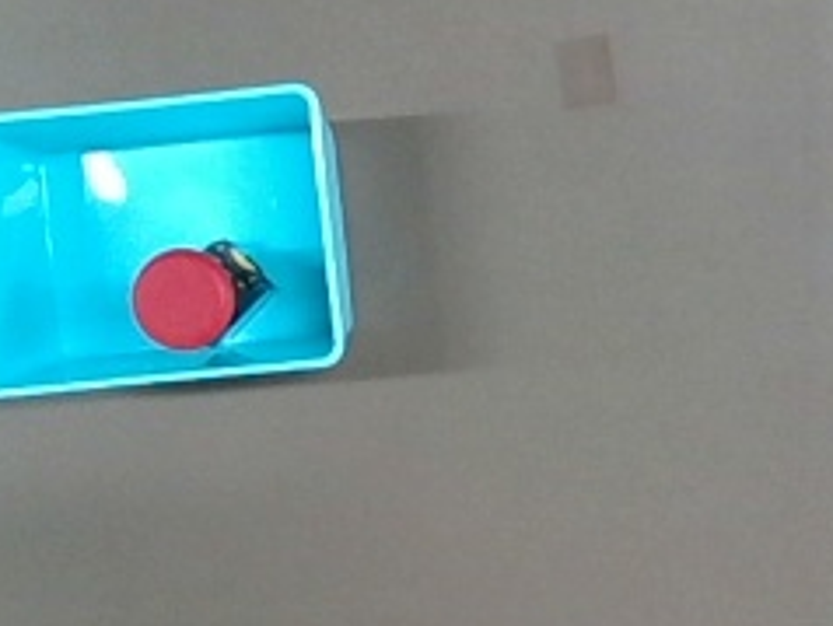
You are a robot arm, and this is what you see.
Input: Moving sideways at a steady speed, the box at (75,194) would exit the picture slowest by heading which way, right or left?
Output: Right.
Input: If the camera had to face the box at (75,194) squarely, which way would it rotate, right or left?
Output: Left.
